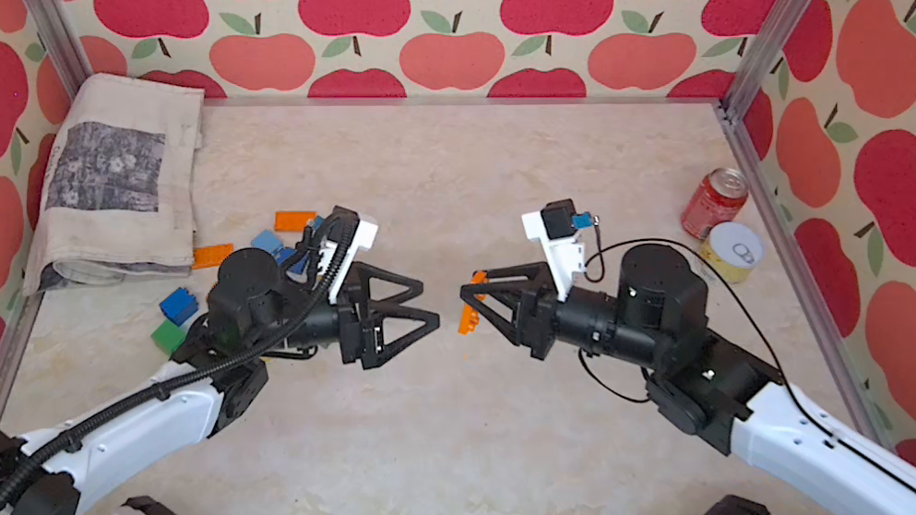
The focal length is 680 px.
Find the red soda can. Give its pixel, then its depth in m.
(719, 197), 0.971 m
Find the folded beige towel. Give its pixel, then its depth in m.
(116, 202), 1.021 m
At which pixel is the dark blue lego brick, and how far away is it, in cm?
(177, 307), 95.2 cm
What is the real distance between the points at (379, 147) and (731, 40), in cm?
63.6
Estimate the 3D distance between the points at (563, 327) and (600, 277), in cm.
6.0
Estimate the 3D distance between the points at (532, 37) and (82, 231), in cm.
79.8
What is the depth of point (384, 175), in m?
1.137
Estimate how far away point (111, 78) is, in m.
1.150
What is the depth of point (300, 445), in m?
0.852
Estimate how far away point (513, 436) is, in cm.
85.6
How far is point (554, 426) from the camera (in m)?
0.864
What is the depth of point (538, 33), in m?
1.180
